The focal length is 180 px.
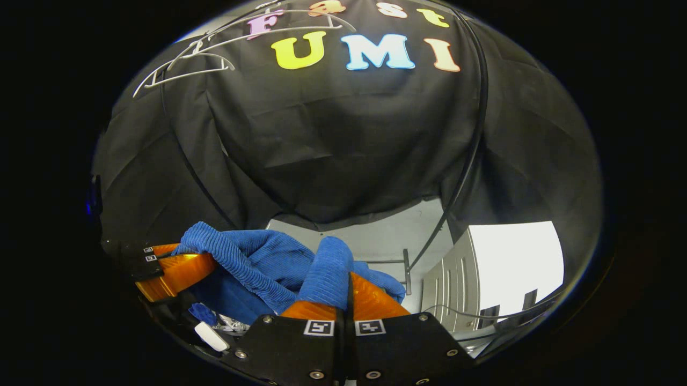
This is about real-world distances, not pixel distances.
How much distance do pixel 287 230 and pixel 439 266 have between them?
990 millimetres

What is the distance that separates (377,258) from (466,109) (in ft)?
3.81

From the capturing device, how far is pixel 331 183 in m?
1.02

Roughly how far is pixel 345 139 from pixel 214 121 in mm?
839

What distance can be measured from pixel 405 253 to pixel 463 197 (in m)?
0.63

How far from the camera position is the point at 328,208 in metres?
1.12

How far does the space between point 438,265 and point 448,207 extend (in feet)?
1.13

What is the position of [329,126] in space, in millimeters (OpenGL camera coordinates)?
(-81, 409, -816)

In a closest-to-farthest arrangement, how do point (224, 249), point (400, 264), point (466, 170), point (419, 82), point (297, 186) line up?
point (224, 249)
point (466, 170)
point (419, 82)
point (400, 264)
point (297, 186)

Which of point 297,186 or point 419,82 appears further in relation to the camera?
point 297,186

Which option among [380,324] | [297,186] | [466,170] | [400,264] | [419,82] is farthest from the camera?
[297,186]

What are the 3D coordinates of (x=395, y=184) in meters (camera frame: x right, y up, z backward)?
(0.320, 0.092, -1.051)

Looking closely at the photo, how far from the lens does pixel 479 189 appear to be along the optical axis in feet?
2.99

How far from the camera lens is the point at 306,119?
80.0cm

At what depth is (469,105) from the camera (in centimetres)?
67.3

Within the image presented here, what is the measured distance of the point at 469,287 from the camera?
31.3 centimetres

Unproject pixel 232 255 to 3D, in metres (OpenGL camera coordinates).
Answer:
(-0.102, -0.061, -0.123)

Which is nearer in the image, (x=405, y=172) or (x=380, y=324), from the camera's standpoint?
(x=380, y=324)

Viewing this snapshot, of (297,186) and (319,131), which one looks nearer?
(319,131)

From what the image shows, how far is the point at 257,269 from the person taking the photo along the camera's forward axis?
0.446 ft

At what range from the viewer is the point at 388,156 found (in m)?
0.91

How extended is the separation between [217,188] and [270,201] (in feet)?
1.41

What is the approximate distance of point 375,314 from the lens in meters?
0.07
